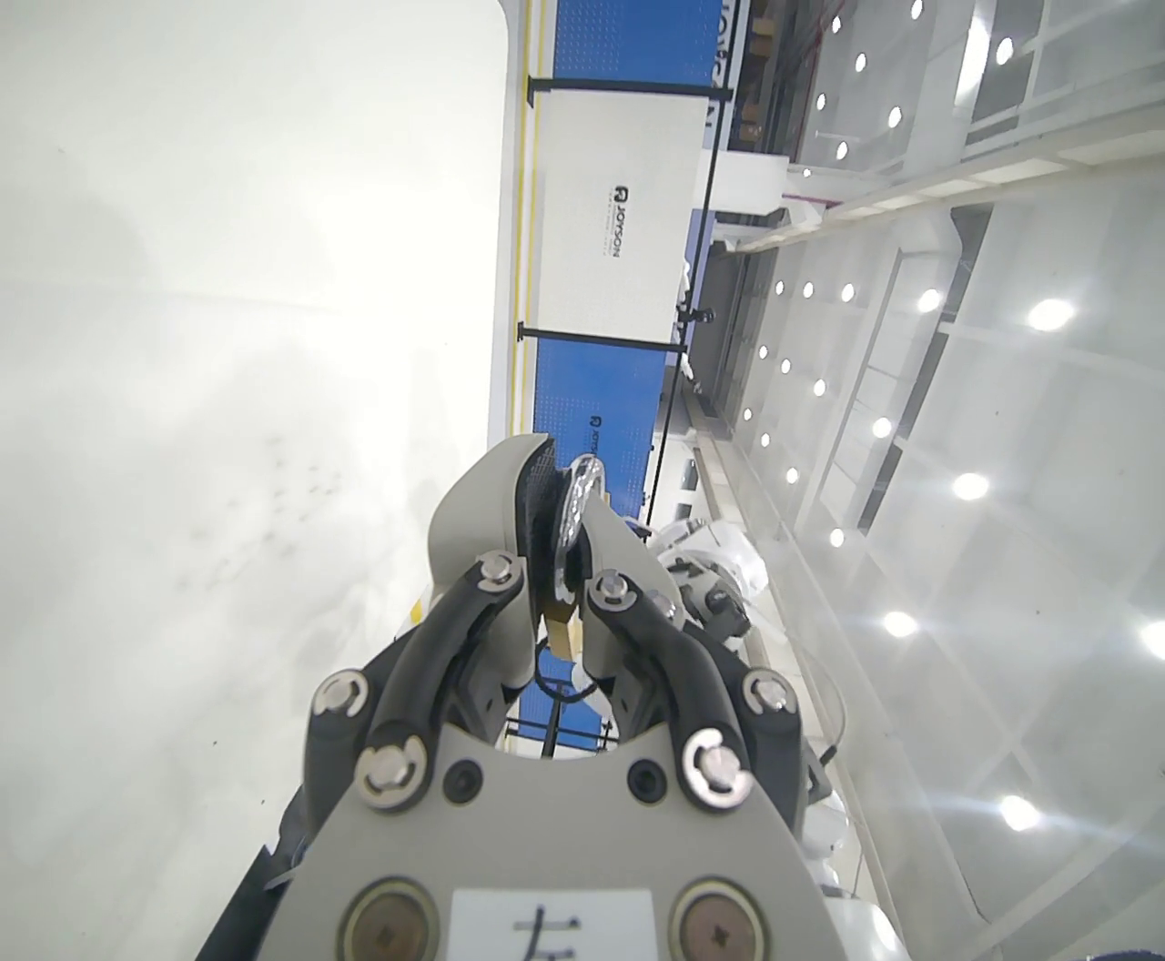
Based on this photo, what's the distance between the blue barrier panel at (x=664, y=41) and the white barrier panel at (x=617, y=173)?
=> 65 cm.
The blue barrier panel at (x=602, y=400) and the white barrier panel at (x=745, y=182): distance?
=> 431 cm.
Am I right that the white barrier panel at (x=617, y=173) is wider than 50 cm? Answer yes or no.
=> Yes.
